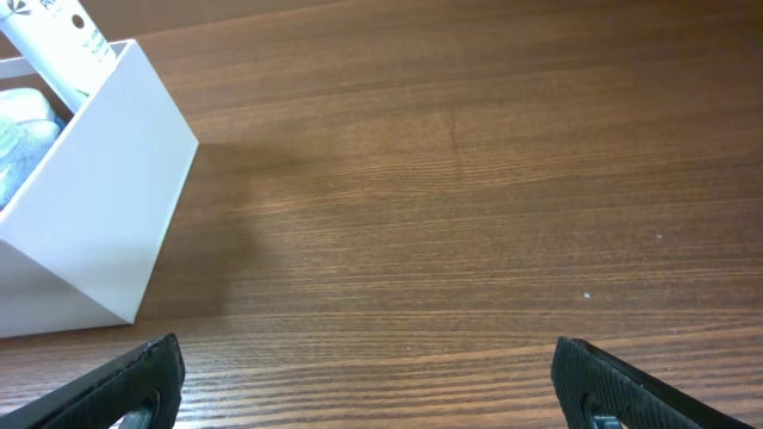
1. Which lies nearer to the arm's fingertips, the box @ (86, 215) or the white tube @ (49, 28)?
The box
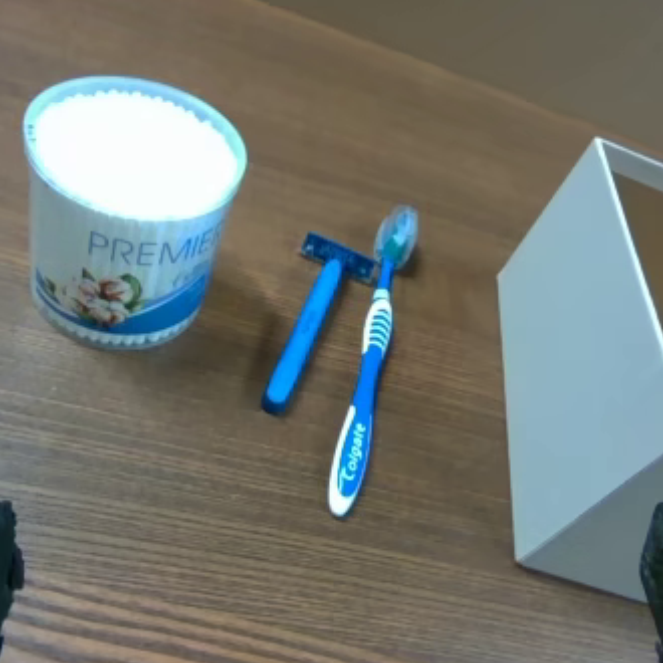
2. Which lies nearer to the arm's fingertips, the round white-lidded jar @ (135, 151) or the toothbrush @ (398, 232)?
The round white-lidded jar
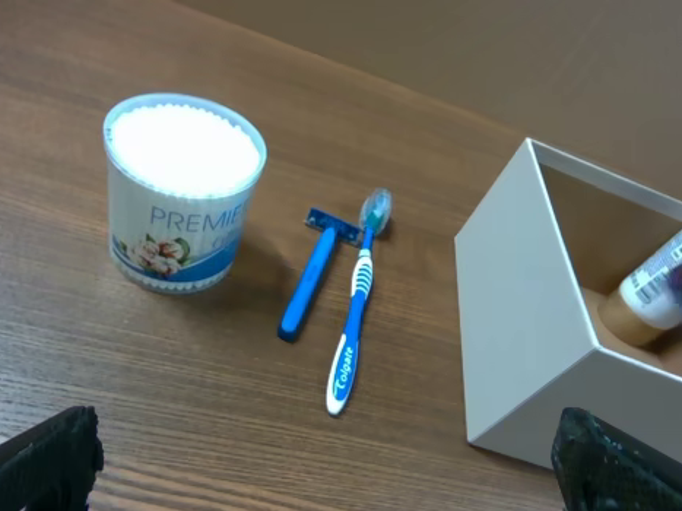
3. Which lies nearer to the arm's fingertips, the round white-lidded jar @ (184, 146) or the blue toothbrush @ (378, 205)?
The round white-lidded jar
